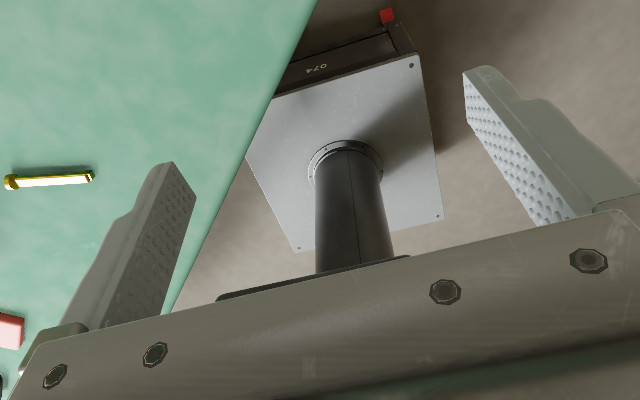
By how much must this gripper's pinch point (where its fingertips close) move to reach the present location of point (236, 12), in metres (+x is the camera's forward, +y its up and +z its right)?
(0.230, 0.157, -0.079)

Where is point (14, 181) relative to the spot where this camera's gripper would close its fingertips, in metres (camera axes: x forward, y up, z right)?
(0.342, 0.000, -0.376)

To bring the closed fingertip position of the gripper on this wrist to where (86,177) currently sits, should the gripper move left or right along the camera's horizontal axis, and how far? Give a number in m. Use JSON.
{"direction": "left", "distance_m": 0.284}

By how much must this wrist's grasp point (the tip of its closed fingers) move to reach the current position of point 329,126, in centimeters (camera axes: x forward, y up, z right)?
(80.5, 15.3, 2.4)

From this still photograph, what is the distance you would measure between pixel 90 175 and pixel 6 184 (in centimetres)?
9.9

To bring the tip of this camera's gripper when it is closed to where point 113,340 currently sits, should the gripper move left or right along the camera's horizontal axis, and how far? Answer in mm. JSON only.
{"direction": "left", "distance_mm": 38}

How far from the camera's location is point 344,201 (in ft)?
2.729

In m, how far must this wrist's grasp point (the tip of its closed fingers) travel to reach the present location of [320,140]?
0.839

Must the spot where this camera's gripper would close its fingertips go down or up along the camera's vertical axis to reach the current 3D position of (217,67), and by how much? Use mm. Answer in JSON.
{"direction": "up", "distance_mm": 115}

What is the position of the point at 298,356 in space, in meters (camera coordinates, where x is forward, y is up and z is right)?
(0.061, -0.024, -0.003)

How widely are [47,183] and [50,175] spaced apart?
0.012 m

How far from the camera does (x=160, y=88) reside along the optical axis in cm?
43.1

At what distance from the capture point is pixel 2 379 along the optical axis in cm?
81.5

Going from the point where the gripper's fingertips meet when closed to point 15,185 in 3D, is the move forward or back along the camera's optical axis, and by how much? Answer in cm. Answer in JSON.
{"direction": "forward", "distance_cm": 34.3}

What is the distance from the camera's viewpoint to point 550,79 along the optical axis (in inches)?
47.37

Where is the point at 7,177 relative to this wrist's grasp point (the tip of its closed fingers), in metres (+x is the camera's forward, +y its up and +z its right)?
(0.334, 0.005, -0.378)

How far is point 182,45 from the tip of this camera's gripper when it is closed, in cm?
31.4

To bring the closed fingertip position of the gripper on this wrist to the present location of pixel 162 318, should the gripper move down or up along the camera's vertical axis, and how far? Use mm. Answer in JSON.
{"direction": "down", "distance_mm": 45}

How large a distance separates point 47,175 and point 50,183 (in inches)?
0.41

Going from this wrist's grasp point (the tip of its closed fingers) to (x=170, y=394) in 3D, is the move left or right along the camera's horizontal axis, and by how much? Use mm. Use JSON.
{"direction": "left", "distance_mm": 22}
